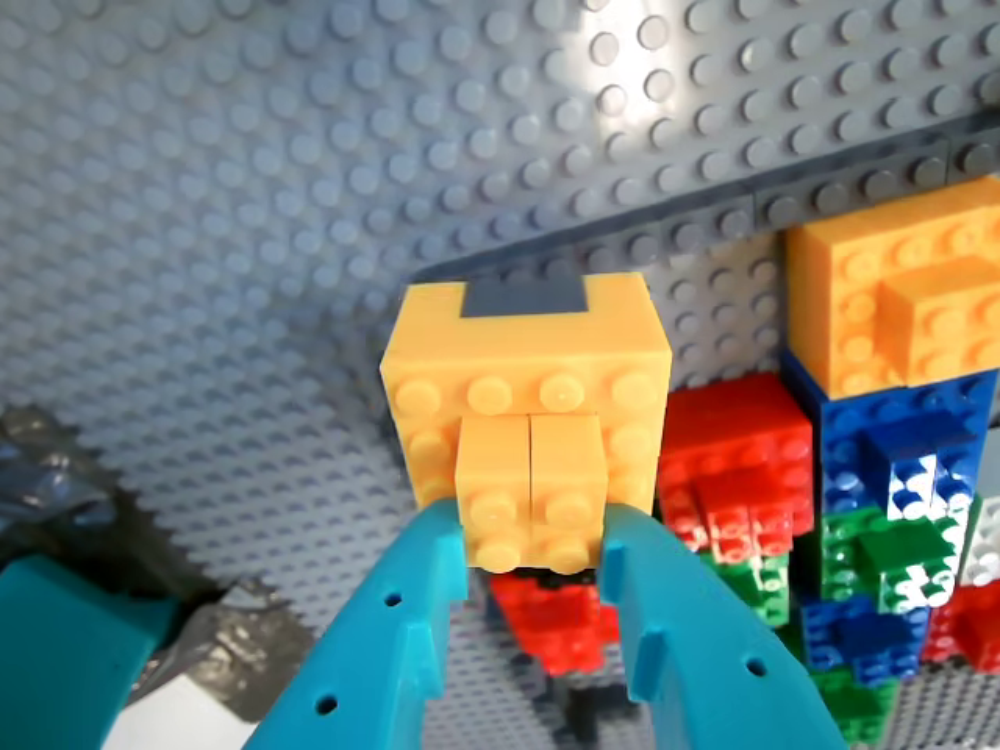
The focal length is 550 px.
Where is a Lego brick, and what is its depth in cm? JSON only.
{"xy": [880, 274], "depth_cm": 8.6}
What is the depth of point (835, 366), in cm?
9.5
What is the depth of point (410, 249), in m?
0.10
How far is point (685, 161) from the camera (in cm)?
9.6
